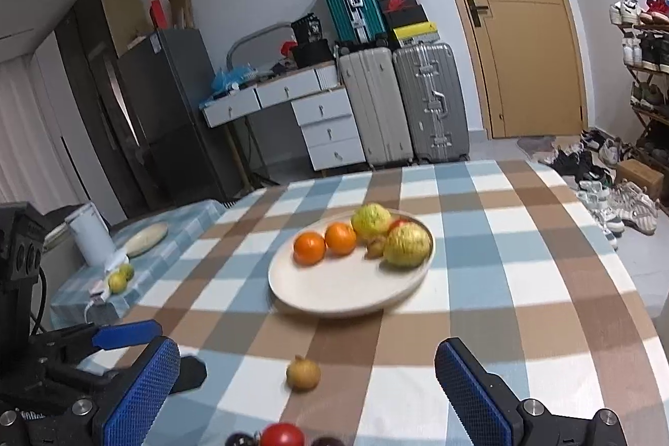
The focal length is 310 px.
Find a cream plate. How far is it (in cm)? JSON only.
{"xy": [334, 292], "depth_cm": 34.7}
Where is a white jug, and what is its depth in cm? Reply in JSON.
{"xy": [88, 234], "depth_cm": 98.3}
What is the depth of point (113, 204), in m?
2.865
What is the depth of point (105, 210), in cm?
295.2
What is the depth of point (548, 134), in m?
1.802
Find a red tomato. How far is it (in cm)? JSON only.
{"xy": [282, 442], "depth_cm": 18.9}
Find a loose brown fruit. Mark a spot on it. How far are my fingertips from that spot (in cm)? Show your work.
Where the fingertips would meet: pixel (309, 341), depth ≈ 12.9 cm
Loose brown fruit: pixel (303, 374), depth ≈ 24.3 cm
Forward = object depth - fingertip depth = 24.3 - 12.9 = 11.4 cm
Right of the fingertips ≈ -0.4 cm
Down from the fingertips ≈ 6.1 cm
Straight-line distance = sqrt(forward^2 + right^2 + down^2) = sqrt(11.4^2 + (-0.4)^2 + 6.1^2) = 12.9 cm
